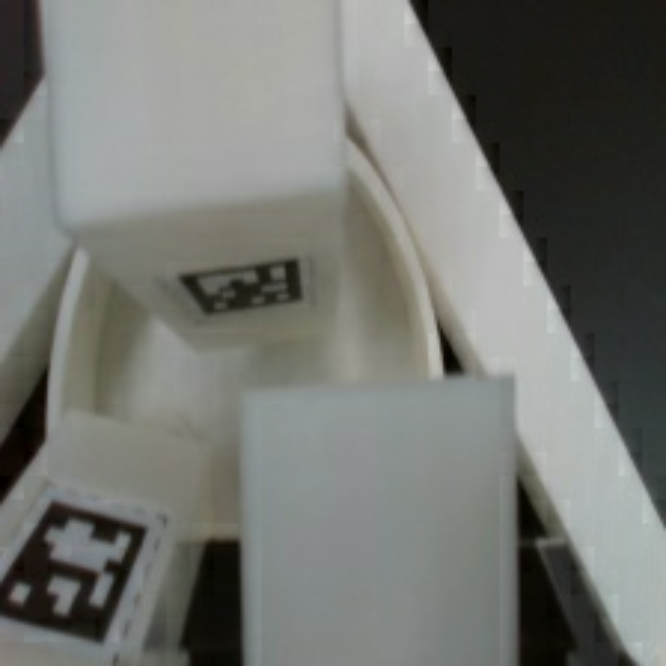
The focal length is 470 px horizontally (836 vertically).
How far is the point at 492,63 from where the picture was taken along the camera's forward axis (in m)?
0.150

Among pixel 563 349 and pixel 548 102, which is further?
pixel 548 102

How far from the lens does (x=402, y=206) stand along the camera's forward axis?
12.1 cm

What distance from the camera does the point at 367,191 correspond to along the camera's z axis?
119 millimetres

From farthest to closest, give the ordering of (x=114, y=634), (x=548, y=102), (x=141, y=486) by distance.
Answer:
(x=548, y=102) > (x=141, y=486) > (x=114, y=634)

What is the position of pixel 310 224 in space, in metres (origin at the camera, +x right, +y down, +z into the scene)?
(-0.004, -0.008, 0.067)

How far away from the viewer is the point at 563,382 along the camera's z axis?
4.93 inches

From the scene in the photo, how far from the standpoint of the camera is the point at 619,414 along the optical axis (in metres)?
0.159

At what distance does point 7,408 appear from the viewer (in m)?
0.131

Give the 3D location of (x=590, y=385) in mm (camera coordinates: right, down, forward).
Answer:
(67, 9, 126)

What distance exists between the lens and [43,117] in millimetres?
111

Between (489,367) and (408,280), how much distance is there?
25 millimetres

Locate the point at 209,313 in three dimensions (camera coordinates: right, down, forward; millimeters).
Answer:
(-27, -2, 101)

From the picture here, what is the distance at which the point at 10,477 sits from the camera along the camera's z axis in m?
0.143

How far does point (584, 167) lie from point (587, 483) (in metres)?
0.061

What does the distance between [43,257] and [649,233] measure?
0.590 feet

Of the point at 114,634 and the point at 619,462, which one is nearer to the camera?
the point at 114,634

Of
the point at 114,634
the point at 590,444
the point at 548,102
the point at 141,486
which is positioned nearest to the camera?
the point at 114,634

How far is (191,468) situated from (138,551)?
0.071 feet

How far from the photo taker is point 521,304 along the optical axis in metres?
0.124

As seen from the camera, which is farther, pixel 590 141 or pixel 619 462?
pixel 590 141

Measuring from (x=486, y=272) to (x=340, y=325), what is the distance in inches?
1.68

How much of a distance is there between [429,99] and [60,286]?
0.097 meters
